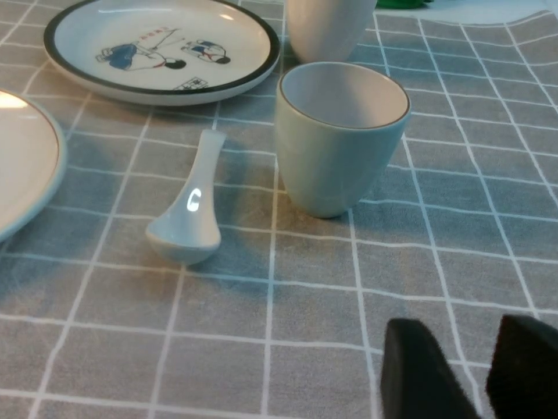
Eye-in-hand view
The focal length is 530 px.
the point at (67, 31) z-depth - 44.4cm
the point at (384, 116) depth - 32.0cm
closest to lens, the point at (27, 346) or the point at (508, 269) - the point at (27, 346)
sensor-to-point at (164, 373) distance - 24.2cm
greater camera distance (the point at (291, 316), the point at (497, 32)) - the point at (497, 32)
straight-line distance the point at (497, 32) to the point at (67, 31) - 44.0cm
